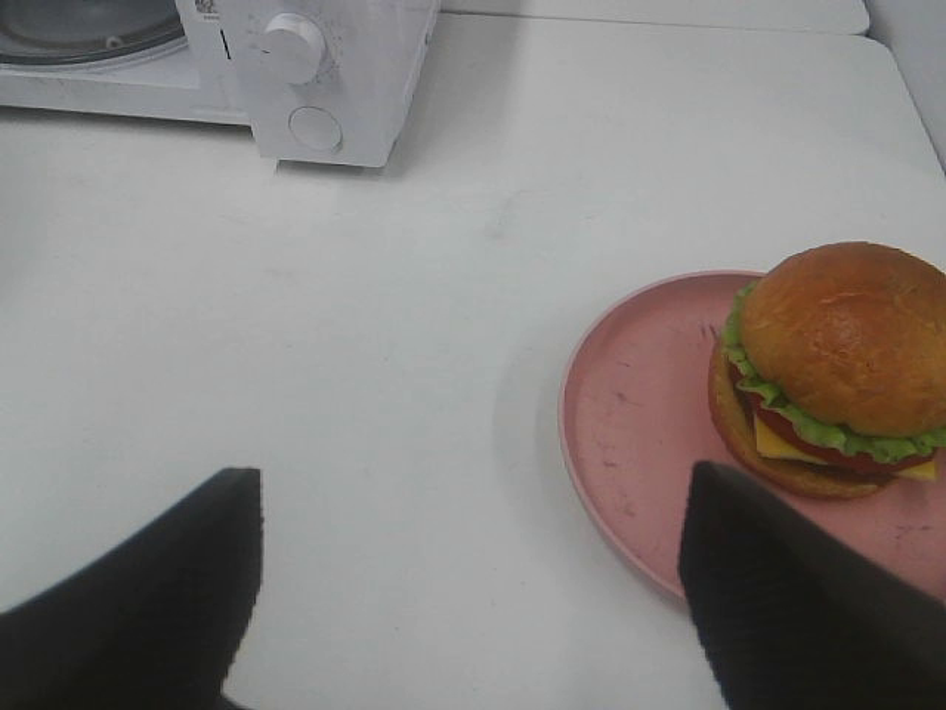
the flat pink round plate at pixel (636, 429) sideways distance from gripper	9cm to the right
forward gap from fingertips along the approach axis to the flat pink round plate at pixel (636, 429)	25cm
